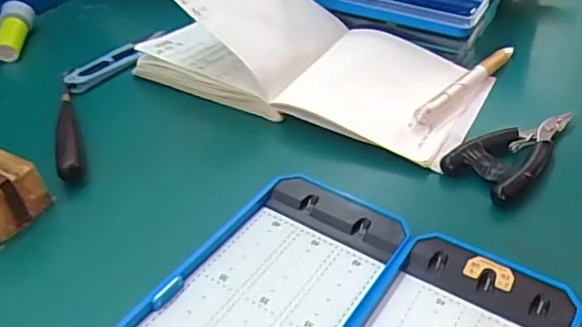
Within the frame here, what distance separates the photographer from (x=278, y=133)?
1.301ft

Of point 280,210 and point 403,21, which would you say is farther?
point 403,21

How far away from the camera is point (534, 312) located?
0.831ft

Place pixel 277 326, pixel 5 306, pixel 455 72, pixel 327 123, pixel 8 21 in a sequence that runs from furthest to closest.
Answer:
pixel 8 21 > pixel 455 72 > pixel 327 123 > pixel 5 306 > pixel 277 326

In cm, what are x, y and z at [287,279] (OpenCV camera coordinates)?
(-0.1, 5.9, 28.5)

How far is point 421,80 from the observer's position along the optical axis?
42.8 centimetres

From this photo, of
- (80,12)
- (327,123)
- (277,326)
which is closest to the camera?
(277,326)

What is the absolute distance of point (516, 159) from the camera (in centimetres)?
33.7

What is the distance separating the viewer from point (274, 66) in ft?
1.283

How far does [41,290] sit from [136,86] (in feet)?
0.607

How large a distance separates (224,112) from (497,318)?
0.242 meters

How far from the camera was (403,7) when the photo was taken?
0.435m

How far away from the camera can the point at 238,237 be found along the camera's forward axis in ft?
1.013

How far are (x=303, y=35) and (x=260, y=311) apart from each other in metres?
0.238

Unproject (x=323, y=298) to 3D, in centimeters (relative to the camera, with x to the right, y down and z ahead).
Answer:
(1.7, 6.6, 27.4)

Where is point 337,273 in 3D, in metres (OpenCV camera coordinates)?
(0.024, 0.056, 0.285)

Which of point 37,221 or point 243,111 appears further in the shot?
point 243,111

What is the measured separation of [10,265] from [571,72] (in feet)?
1.559

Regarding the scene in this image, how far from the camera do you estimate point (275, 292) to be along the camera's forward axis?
27.9cm

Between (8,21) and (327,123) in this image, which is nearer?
(327,123)

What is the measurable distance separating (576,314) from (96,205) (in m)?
0.279

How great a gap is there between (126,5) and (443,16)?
1.028 feet

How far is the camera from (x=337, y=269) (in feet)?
0.942
